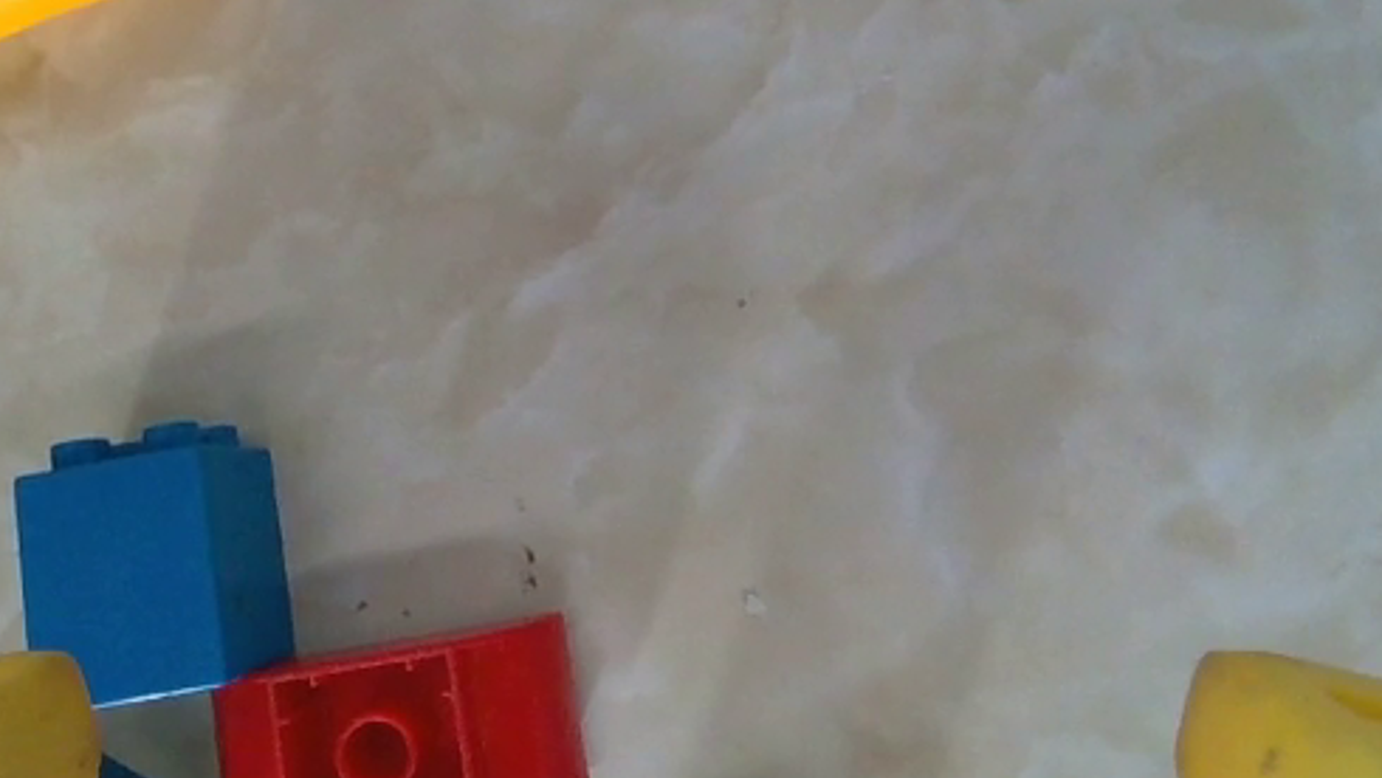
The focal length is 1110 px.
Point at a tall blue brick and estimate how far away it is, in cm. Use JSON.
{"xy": [153, 562], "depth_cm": 17.7}
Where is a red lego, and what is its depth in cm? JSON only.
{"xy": [441, 742], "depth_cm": 18.1}
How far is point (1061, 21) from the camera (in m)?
0.22
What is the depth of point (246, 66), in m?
0.22
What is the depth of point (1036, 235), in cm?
21.1
